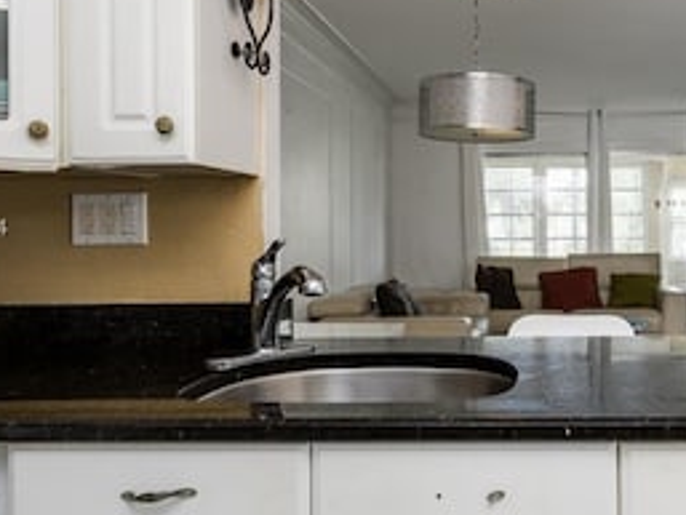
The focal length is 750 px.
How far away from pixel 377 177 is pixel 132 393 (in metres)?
5.95

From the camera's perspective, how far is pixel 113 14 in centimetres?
150

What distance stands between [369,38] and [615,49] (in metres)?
1.76

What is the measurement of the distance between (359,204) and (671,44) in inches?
111

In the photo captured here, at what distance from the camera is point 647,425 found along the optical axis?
985mm

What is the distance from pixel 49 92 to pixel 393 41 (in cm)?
400

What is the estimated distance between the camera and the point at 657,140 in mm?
7161

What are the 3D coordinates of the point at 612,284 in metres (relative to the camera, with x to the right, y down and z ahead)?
(2.44, 0.24, 6.45)

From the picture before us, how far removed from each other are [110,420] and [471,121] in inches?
78.7

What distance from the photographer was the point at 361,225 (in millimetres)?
6546

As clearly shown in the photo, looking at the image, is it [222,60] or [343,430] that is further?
[222,60]

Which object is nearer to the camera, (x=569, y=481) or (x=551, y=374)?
(x=569, y=481)

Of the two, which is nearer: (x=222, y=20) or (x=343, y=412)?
(x=343, y=412)

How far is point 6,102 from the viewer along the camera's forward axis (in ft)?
5.01

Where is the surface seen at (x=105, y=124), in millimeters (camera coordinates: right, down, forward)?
(-414, -250, 1522)

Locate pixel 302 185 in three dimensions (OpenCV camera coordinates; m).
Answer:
(-0.20, -0.45, 4.83)

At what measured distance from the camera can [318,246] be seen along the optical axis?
5.16 meters

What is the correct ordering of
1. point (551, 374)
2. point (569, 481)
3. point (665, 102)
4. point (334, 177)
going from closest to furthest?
1. point (569, 481)
2. point (551, 374)
3. point (334, 177)
4. point (665, 102)

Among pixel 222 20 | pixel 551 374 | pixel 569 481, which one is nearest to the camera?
pixel 569 481

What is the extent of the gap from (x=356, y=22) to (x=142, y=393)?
3892 millimetres

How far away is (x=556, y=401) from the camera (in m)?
1.12

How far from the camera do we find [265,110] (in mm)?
1862

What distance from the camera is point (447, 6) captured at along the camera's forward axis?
436cm
